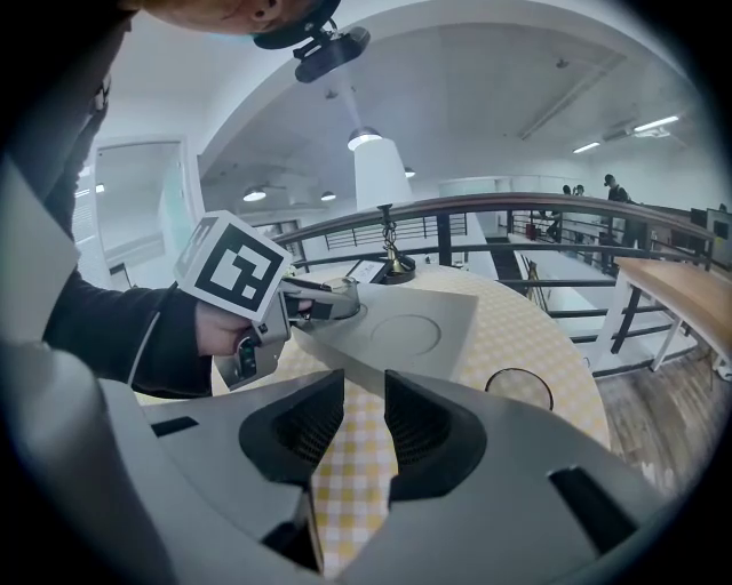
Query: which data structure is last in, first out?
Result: A stack
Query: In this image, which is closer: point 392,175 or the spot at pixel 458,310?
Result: The spot at pixel 458,310
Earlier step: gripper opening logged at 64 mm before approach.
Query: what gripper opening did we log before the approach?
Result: 64 mm
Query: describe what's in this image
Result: A fisheye view over a round table with a checkered cloth, a lamp with a white shade, and a person holding a device with a black-and-white marker cube, beside a railing in a bright indoor space.
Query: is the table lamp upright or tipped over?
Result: Upright
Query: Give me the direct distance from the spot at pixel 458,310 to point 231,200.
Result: 519.3 cm
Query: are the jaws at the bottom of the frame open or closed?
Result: Partly open
